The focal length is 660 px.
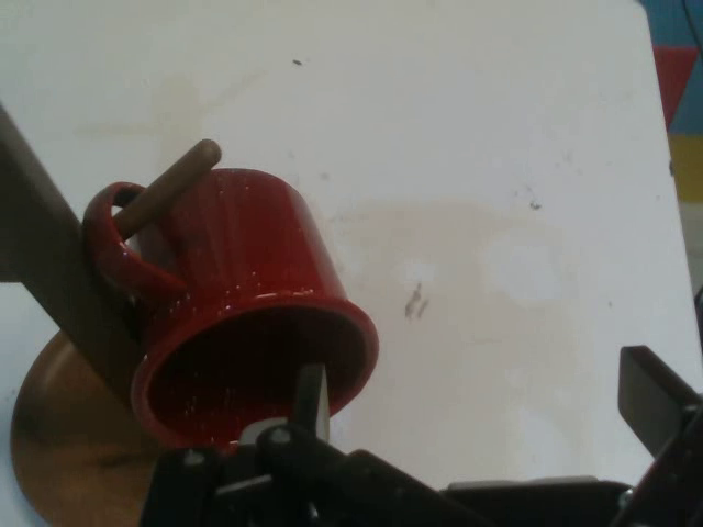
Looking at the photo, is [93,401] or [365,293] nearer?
[93,401]

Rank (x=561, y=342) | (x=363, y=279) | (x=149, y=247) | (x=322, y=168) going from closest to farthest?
(x=149, y=247) → (x=561, y=342) → (x=363, y=279) → (x=322, y=168)

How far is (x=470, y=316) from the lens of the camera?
380 mm

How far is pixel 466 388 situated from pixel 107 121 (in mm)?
334

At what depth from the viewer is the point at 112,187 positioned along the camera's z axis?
25.7 cm

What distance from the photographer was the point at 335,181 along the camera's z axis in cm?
44.9

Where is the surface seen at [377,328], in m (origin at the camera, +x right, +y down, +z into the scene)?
(0.014, 0.038, 0.381)

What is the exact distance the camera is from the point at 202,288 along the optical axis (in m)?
0.247

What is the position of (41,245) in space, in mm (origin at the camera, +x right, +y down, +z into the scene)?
(-104, -6, 223)

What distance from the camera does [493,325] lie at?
376 millimetres

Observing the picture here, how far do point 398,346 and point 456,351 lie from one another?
0.032 meters

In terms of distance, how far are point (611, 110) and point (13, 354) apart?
0.416 meters

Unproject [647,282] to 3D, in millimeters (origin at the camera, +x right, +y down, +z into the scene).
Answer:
(169, 12, 384)

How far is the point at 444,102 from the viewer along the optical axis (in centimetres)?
48.5

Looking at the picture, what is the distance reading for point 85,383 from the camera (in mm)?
352

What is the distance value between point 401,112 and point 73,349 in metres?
0.272

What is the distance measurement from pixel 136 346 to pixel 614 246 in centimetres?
27.9

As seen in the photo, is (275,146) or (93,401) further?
(275,146)

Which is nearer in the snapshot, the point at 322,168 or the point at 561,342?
the point at 561,342

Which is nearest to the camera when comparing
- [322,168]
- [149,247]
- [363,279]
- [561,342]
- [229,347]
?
[149,247]

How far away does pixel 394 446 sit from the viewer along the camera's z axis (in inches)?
13.39

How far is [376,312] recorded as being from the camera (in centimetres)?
38.7
